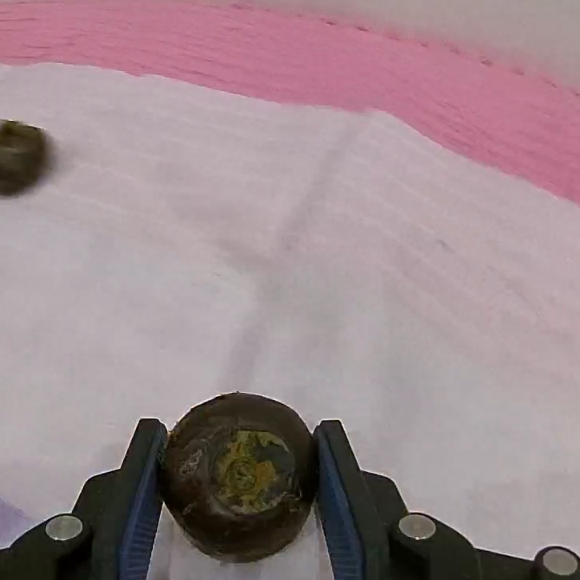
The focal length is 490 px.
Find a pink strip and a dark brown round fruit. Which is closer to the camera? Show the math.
Pink strip: at (529, 127), depth ≈ 26.0 cm
Dark brown round fruit: at (240, 463), depth ≈ 10.2 cm
Comparison: 10.2 < 26.0
Closer: dark brown round fruit
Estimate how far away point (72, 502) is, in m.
0.14
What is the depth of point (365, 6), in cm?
33.3
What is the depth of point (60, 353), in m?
0.17
